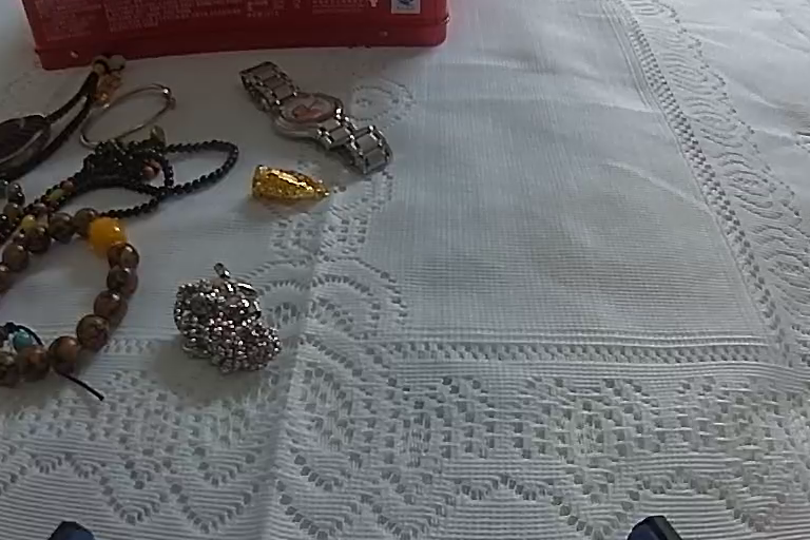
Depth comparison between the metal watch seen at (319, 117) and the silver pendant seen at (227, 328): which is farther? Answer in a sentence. That would be the metal watch.
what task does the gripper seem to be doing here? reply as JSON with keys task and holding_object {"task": "probably picking up or sorting jewelry on a table", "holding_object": false}
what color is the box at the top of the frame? The box is red.
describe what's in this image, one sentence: Several pieces of jewelry, including beaded bracelets, a wristwatch, a gold piece and a sparkly silver trinket, lie on a lacy tablecloth near a box, with two gripper tips at the bottom edge.
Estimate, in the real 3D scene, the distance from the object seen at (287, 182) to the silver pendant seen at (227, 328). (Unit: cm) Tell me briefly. About 7.5 centimetres, straight-line.
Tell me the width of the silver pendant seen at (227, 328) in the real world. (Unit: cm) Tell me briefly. Around 2.6 centimetres across.
